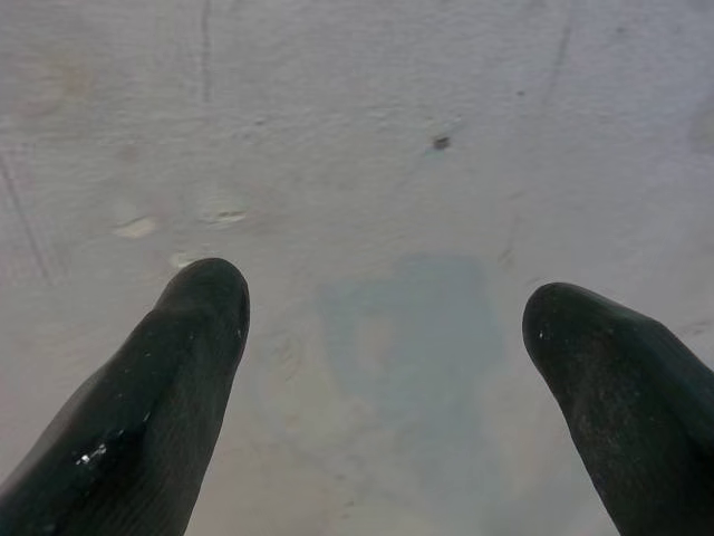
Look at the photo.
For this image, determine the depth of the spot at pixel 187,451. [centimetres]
7.0 cm
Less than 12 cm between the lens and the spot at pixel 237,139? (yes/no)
no
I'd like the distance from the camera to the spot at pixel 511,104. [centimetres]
23.5 cm
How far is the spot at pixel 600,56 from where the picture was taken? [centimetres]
22.9 cm
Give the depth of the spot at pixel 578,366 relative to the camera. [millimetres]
83 mm
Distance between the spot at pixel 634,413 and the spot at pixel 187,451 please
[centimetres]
6.8 cm
